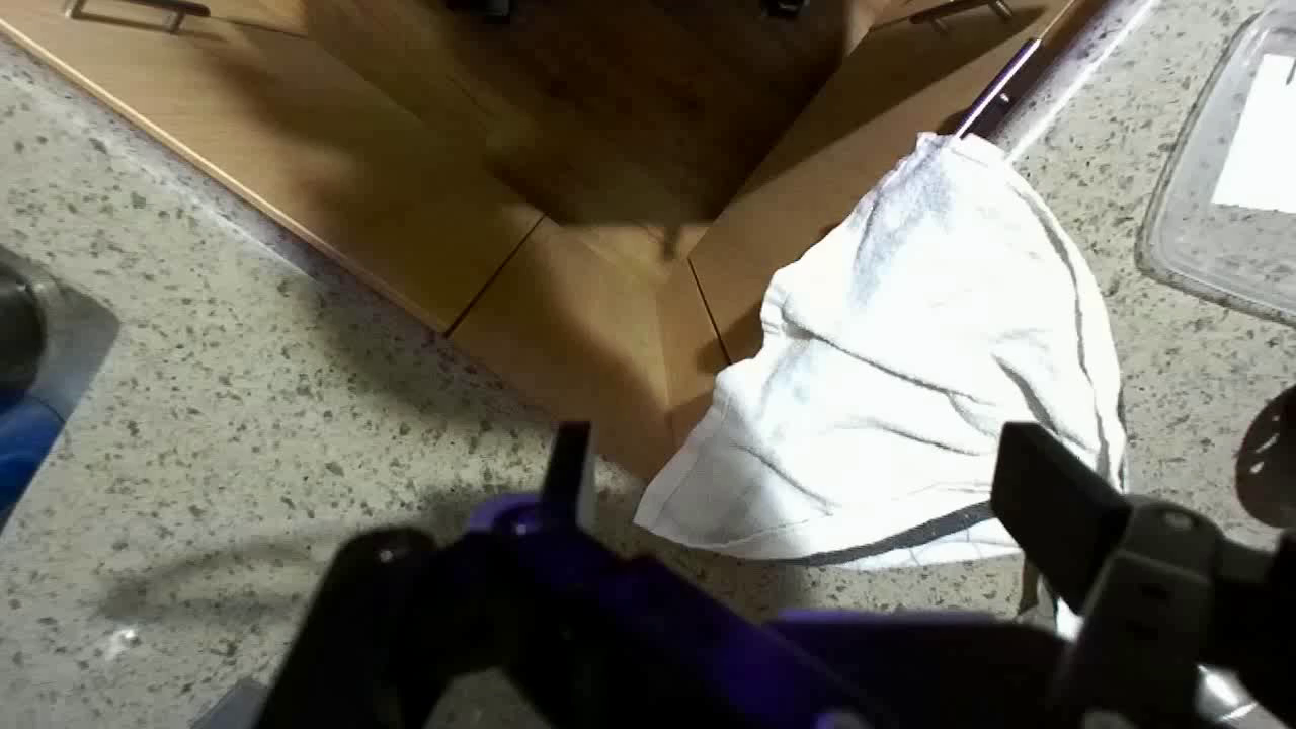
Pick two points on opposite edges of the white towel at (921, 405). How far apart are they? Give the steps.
True size ≈ 26.2 cm
Endpoints: (760, 560), (1081, 253)
Apparent size = √((1081 - 760)² + (560 - 253)²) = 444 px
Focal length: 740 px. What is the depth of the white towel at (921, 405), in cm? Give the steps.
Distance from the camera = focal length · true size / apparent size = 740 · 26.2 / 444 = 43.7 cm
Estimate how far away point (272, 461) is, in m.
0.46
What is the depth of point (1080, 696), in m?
0.07
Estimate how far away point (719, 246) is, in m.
1.00
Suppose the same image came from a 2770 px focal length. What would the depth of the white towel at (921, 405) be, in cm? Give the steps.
Distance from the camera = focal length · true size / apparent size = 2770 · 26.2 / 444 = 163.5 cm
